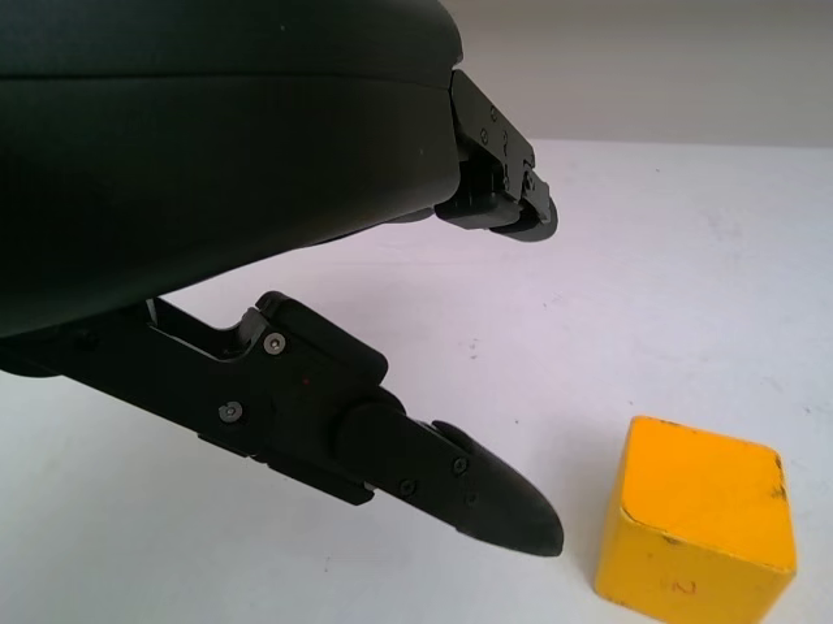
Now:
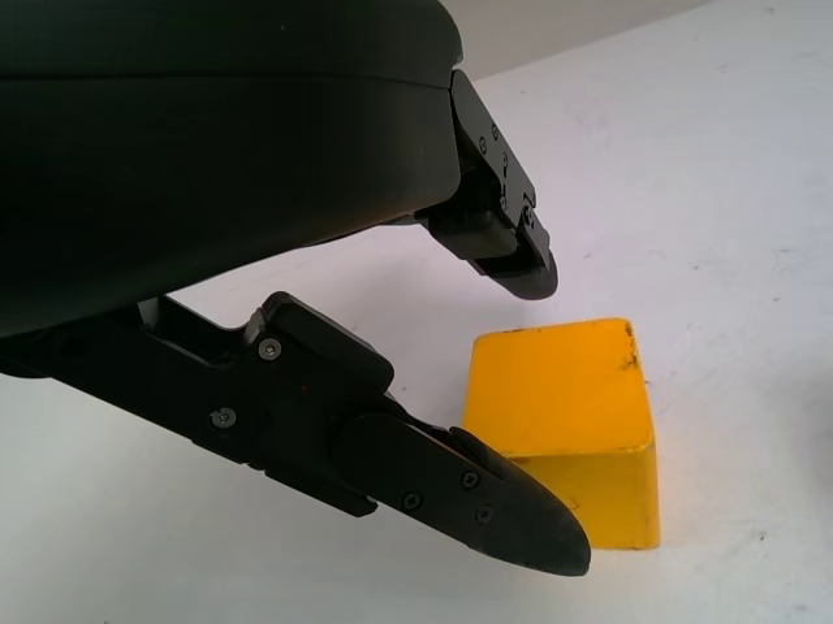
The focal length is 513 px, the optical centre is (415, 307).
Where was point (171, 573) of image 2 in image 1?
[287, 513]
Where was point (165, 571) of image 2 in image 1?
[282, 509]
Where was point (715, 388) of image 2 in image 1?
[812, 529]
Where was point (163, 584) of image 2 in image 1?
[280, 519]
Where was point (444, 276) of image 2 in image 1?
[571, 335]
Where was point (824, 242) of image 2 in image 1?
out of view
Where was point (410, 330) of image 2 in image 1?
[533, 374]
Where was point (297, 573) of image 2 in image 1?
[405, 554]
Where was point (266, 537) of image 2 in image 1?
[378, 512]
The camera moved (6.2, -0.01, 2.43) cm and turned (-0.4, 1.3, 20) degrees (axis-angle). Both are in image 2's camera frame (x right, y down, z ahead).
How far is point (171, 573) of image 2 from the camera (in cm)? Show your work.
In image 1: (287, 513)
Lens distortion: small
Corrected for the turn = (287, 513) rotated by (0.4, -1.3, -20) degrees = (353, 543)
Shift in x = 353 - 171 = 182 px
Pixels from centre = 353 - 415 = -62 px
Depth = (focal length * move right - pixels from centre * move ahead) / shift = (513 * 6.2 - (-62) * 2.43) / 182 = (3180.6 - (-150.66)) / 182 = 3331.26 / 182 = 18.3 cm
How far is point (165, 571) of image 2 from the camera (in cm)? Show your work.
In image 1: (282, 509)
Lens distortion: small
Corrected for the turn = (282, 509) rotated by (0.4, -1.3, -20) degrees = (347, 541)
Shift in x = 347 - 165 = 182 px
Pixels from centre = 347 - 415 = -68 px
Depth = (focal length * move right - pixels from centre * move ahead) / shift = (513 * 6.2 - (-68) * 2.43) / 182 = (3180.6 - (-165.24)) / 182 = 3345.84 / 182 = 18.4 cm
